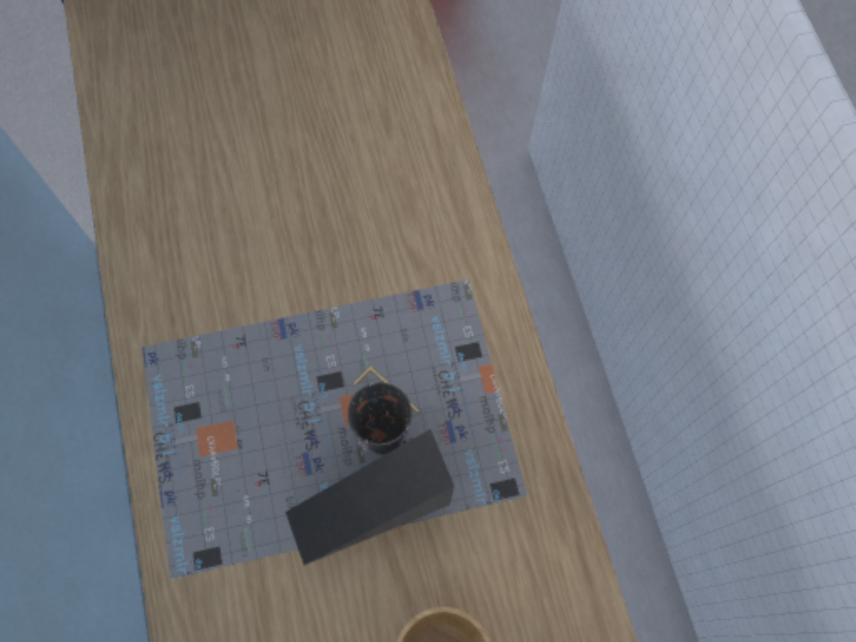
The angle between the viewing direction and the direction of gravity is 21 degrees.
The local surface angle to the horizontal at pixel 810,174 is 90 degrees.
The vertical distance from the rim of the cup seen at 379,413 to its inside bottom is 10 cm.
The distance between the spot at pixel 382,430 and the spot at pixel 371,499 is 11 cm.
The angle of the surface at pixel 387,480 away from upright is 55 degrees.
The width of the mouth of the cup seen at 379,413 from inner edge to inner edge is 6 cm.
